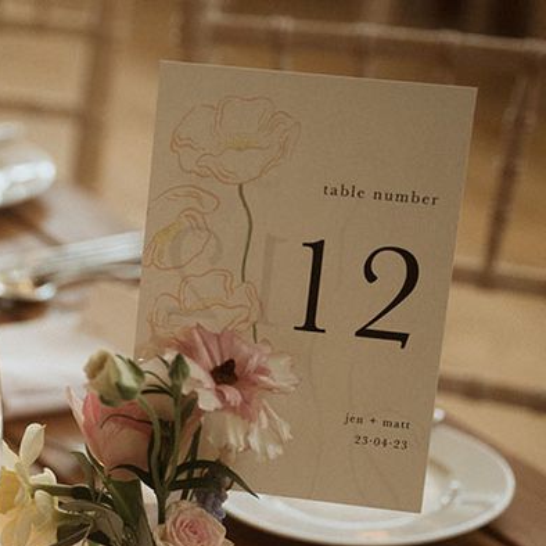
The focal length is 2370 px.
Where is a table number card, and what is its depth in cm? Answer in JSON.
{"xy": [316, 258], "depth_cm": 100.4}
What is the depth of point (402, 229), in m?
0.99
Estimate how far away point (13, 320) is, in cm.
150.2
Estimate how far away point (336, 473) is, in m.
1.03
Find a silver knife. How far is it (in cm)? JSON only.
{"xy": [29, 262], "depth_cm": 157.0}
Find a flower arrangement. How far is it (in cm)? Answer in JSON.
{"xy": [154, 543], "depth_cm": 99.2}
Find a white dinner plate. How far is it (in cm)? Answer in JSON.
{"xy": [441, 516], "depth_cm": 125.9}
